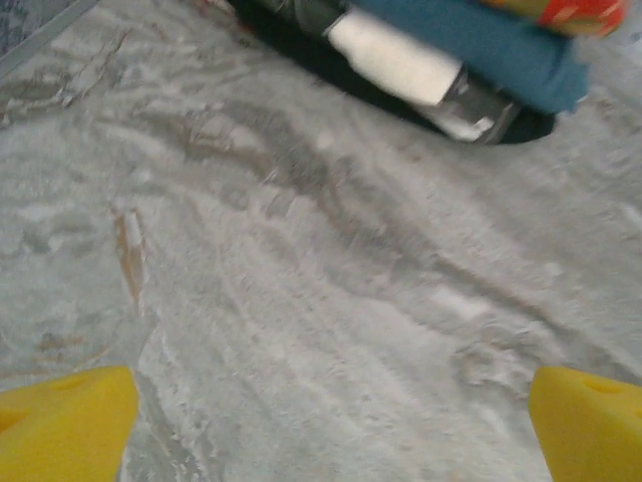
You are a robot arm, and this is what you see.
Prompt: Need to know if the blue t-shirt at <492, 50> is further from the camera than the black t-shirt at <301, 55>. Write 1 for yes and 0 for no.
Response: 0

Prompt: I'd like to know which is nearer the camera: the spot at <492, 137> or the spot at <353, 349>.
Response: The spot at <353, 349>

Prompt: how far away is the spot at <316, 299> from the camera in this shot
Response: ~0.212 m

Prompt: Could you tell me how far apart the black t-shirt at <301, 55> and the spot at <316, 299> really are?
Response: ~0.172 m

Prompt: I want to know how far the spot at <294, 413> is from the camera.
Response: ~0.184 m

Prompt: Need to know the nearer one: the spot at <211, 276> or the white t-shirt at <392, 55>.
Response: The spot at <211, 276>

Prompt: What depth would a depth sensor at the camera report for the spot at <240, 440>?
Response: ~0.173 m

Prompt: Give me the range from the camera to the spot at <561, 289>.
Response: ~0.259 m

